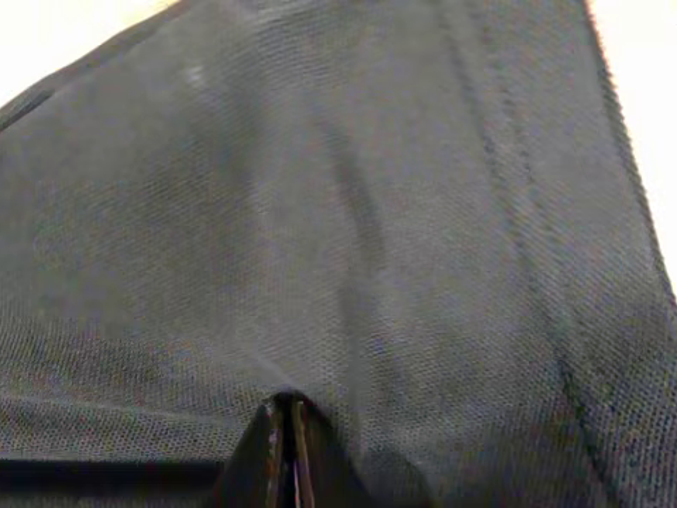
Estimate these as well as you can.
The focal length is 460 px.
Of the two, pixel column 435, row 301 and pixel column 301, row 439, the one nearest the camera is pixel column 301, row 439.
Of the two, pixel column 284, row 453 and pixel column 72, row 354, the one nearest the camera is pixel column 284, row 453.
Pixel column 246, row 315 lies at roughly 97 mm from the camera.
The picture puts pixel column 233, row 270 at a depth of 98 mm.
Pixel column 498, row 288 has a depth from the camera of 92 mm.
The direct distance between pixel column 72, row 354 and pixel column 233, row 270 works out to 45 mm.
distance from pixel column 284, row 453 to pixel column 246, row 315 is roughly 32 mm
